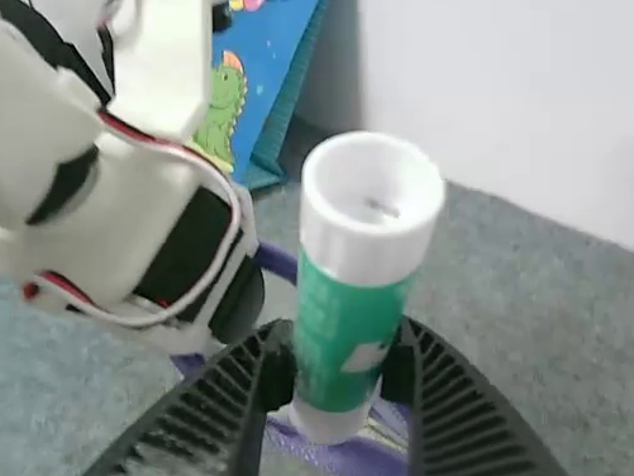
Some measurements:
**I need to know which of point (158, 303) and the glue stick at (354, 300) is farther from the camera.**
Point (158, 303) is further.

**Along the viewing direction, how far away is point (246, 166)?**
It's roughly 56.1 cm from the lens.

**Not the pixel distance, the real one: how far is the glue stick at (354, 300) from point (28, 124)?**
Looks like 8.1 cm.

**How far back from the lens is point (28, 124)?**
The depth is 12.5 cm.

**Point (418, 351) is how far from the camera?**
I'd say 11.2 cm.

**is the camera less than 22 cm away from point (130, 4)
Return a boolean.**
true

